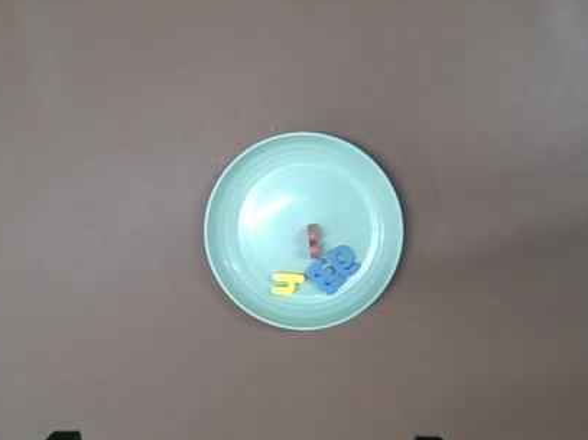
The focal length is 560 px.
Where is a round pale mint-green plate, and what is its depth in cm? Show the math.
Position in the image: (295, 181)
Endpoints: (204, 231), (402, 231)
Apparent size = 402 − 204 = 198 px
Physical size ≈ 19.9 cm
Depth = focal length × physical size / apparent size = 560 × 19.9 / 198 = 56.3 cm
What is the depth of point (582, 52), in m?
0.542
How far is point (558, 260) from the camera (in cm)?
56.6
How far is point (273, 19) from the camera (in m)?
0.567
